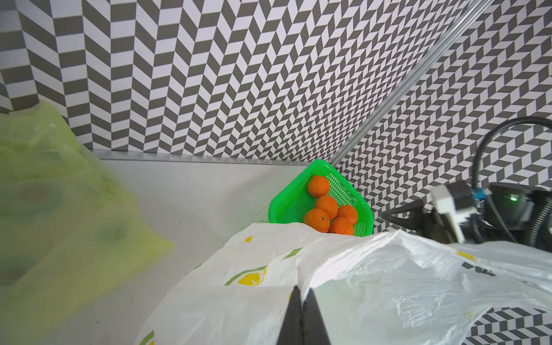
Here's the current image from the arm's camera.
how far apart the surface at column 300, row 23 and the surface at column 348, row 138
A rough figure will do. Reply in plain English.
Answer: Straight-line distance, the surface at column 300, row 23 to the surface at column 348, row 138: 0.50 m.
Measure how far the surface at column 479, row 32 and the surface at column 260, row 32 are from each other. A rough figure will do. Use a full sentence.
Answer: The surface at column 479, row 32 and the surface at column 260, row 32 sit about 0.63 m from each other.
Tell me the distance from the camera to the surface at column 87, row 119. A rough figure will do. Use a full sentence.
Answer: The surface at column 87, row 119 lies at roughly 0.32 m from the camera.
